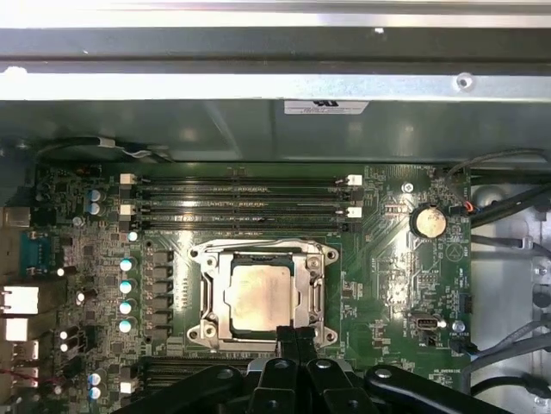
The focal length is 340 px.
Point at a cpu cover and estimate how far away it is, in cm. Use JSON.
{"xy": [215, 298], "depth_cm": 22.9}
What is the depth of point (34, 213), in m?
0.217
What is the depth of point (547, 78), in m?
0.086
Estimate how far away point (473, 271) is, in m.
0.247
